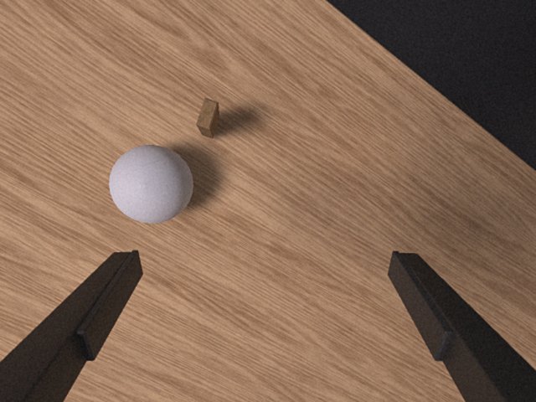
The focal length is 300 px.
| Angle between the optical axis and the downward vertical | 10 deg |
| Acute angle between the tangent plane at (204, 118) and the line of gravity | 89 deg |
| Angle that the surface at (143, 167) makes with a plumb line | 66 deg |
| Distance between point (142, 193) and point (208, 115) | 5.8 cm |
